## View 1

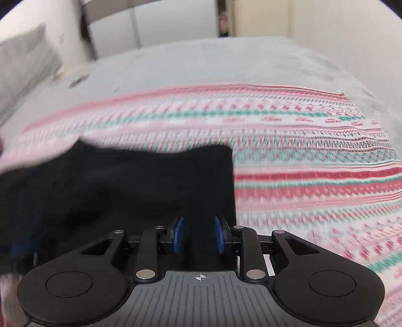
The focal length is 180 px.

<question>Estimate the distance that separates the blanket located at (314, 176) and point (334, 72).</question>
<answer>23.0 inches.</answer>
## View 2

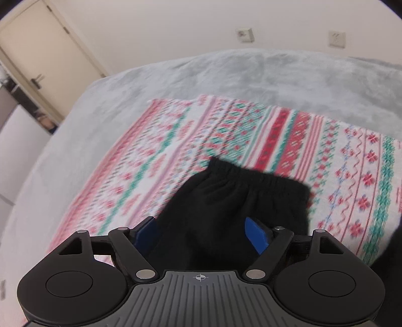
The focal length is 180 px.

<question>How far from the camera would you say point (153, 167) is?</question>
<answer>10.3 inches.</answer>
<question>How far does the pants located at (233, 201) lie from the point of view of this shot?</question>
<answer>6.9 inches.</answer>
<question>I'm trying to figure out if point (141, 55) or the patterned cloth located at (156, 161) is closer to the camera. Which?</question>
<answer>The patterned cloth located at (156, 161).</answer>
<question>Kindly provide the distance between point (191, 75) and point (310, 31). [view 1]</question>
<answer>68.5 inches.</answer>
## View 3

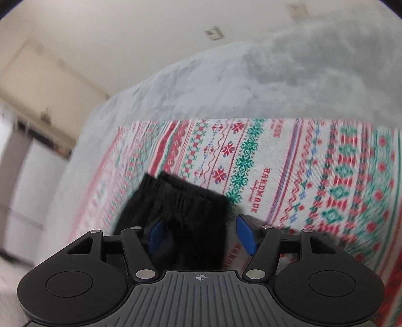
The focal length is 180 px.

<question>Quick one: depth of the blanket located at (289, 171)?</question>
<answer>5.4 inches.</answer>
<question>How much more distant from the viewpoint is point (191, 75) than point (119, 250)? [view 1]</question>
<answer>18.2 inches.</answer>
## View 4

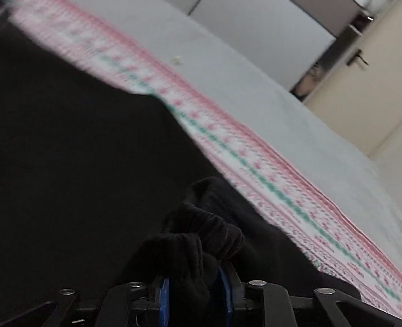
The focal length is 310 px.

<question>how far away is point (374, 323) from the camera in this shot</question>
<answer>2.6 inches.</answer>
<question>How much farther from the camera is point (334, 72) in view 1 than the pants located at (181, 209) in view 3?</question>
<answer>14.5 inches.</answer>
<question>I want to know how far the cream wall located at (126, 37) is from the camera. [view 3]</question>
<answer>41.6 inches.</answer>
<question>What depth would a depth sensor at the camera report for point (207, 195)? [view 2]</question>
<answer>7.0 inches.</answer>
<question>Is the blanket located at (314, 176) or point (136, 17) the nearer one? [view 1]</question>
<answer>The blanket located at (314, 176).</answer>
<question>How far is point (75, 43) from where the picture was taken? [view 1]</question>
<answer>52.0 inches.</answer>
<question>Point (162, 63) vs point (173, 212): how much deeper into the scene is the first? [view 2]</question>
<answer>12.5 inches.</answer>
